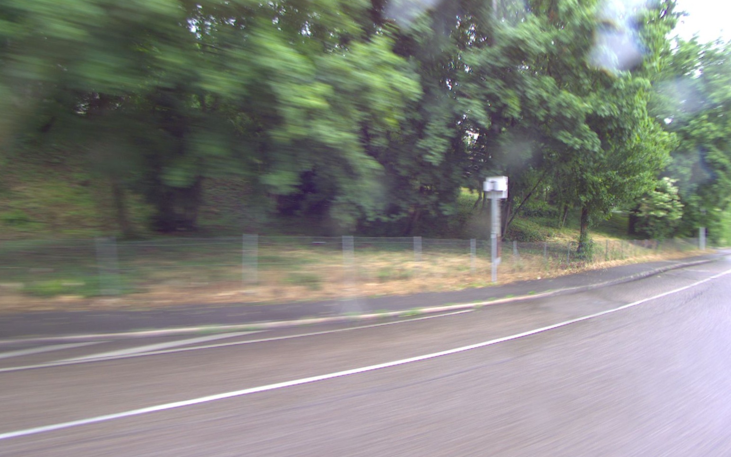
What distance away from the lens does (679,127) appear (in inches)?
1169

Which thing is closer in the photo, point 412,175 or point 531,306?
point 531,306

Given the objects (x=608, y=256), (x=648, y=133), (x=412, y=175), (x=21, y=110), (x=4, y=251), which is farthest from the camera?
(x=608, y=256)

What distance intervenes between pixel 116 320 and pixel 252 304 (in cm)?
246

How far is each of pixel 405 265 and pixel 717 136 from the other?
1107 inches

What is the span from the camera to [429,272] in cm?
1304

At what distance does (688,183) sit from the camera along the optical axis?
1185 inches

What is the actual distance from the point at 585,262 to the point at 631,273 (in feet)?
5.91

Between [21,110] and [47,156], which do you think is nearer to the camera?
[21,110]

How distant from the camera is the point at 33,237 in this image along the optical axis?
12031 millimetres

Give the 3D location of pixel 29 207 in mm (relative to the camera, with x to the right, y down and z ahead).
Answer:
(-11118, -682, 14903)

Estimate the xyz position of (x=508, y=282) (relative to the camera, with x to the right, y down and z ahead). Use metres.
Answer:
(4.35, 1.59, 14.39)

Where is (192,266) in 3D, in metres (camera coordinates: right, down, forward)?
(-3.82, 0.81, 10.08)

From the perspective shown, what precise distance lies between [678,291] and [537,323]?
26.3 feet

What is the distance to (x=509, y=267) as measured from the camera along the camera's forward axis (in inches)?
630

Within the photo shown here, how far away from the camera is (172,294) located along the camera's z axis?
8.83 m

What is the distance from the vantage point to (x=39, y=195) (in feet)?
52.8

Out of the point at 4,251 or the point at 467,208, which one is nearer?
the point at 4,251

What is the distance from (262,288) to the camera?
31.9 ft

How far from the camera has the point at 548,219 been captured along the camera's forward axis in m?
28.7

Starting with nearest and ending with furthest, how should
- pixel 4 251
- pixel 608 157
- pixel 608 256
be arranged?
pixel 4 251
pixel 608 157
pixel 608 256

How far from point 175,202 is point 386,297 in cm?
690

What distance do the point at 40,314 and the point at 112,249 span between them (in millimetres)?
4119
